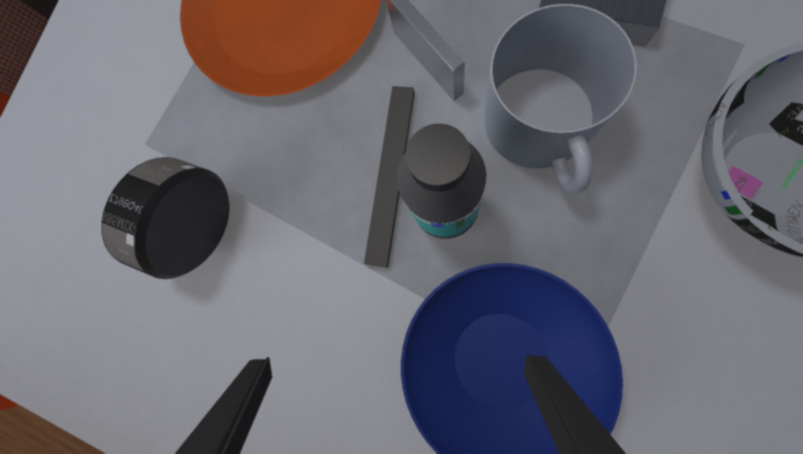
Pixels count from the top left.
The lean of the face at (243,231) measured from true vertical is 90°.
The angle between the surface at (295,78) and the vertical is 68°.
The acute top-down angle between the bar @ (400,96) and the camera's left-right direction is 82°.
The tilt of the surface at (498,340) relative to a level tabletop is 0°.
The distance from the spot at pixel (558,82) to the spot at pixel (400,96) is 0.123 m.
